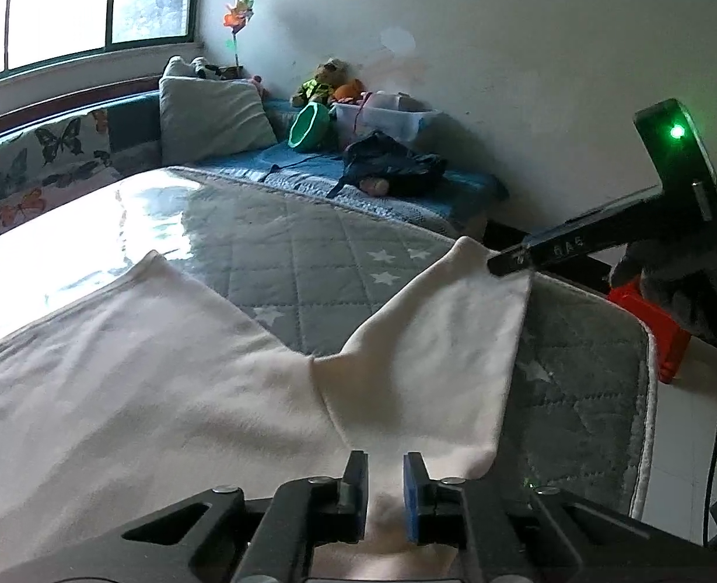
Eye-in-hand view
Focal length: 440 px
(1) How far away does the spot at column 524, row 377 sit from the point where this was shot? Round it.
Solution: About 25 centimetres.
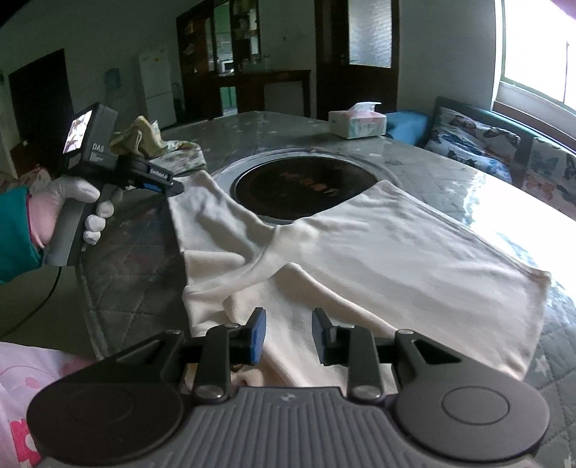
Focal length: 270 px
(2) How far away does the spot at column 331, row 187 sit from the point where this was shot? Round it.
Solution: About 39 centimetres.
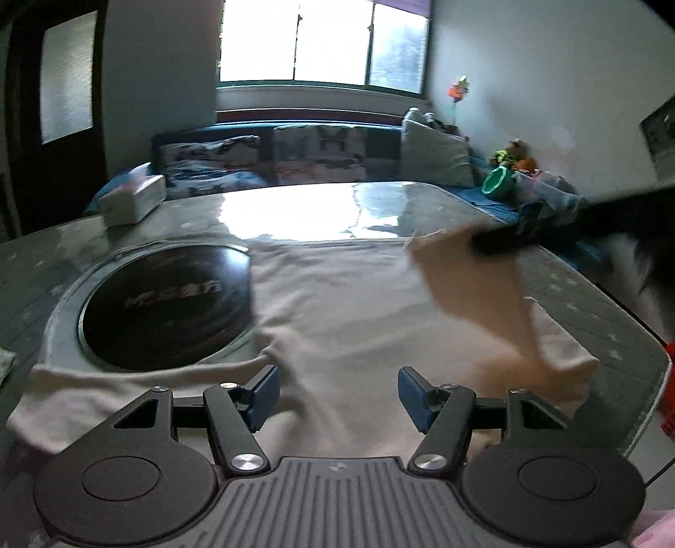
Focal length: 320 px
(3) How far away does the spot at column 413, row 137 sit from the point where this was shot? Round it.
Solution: About 198 centimetres.
